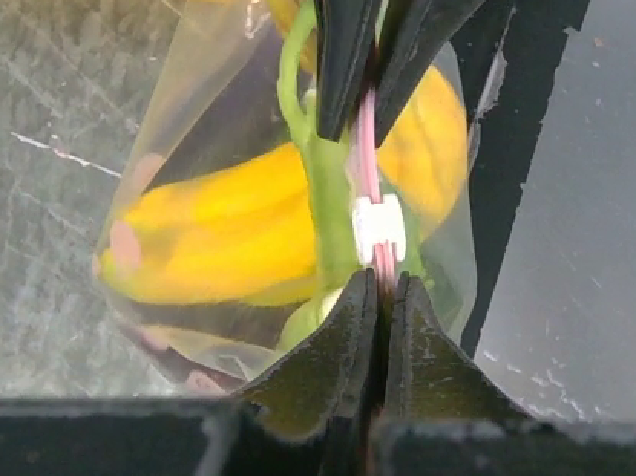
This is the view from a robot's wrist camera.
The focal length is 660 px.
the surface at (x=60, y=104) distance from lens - 0.456 m.
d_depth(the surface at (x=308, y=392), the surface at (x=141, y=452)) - 0.049 m.
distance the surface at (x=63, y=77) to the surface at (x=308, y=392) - 0.428 m.
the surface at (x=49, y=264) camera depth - 0.439 m.
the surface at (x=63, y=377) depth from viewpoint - 0.430 m.
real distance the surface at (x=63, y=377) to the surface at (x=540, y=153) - 0.361 m.
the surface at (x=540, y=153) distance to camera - 0.493 m.
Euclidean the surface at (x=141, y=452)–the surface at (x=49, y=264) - 0.433 m.
